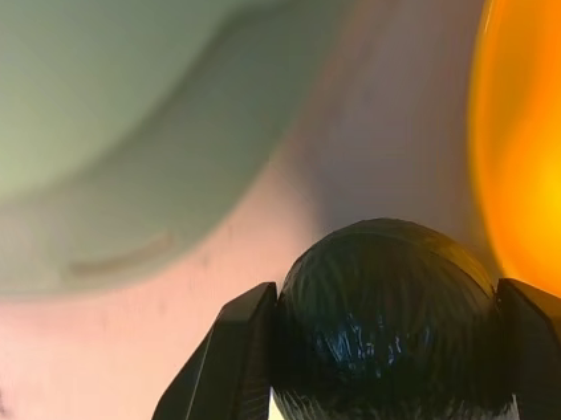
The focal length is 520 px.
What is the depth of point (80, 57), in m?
0.12
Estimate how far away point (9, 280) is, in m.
0.14
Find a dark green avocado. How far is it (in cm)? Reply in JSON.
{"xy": [390, 380], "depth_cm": 10.1}
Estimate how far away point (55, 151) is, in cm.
12.6
